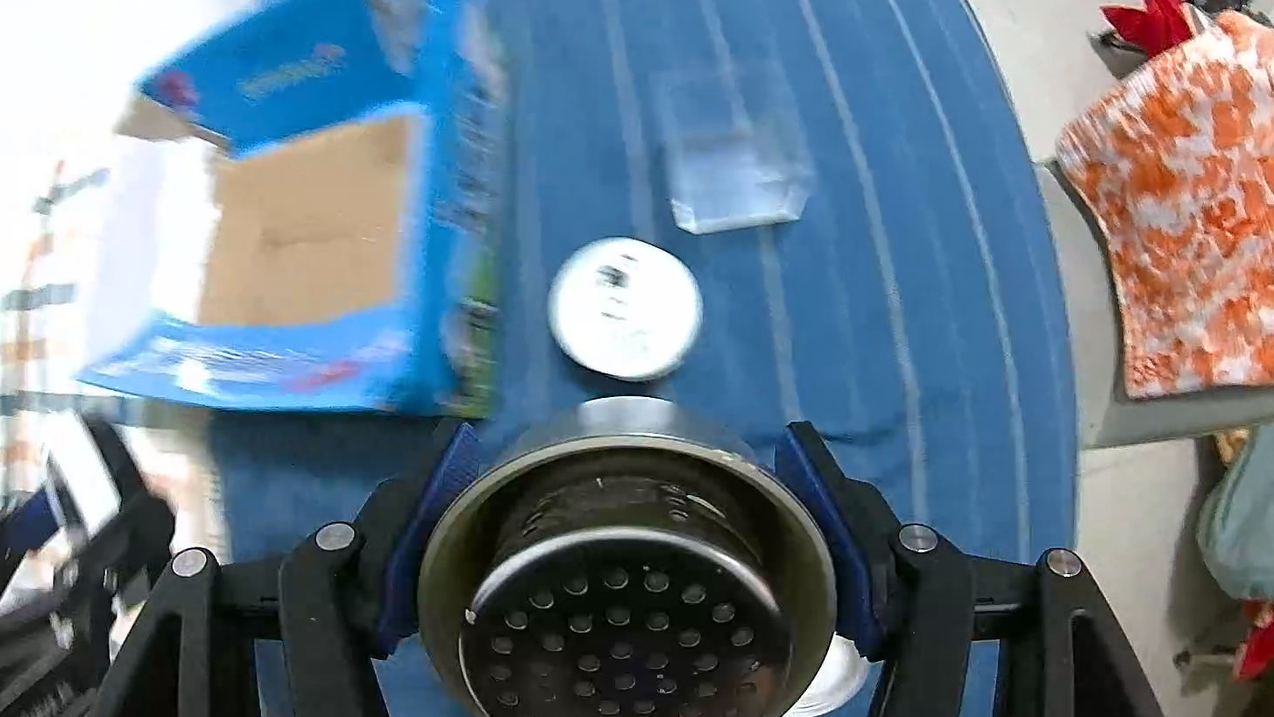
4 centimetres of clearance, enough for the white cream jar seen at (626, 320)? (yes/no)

no

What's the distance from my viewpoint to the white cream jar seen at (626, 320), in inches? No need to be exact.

~10 inches

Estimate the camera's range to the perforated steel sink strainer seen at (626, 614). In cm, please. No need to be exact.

~6 centimetres

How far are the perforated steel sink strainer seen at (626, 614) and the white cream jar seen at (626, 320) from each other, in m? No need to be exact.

~0.19 metres

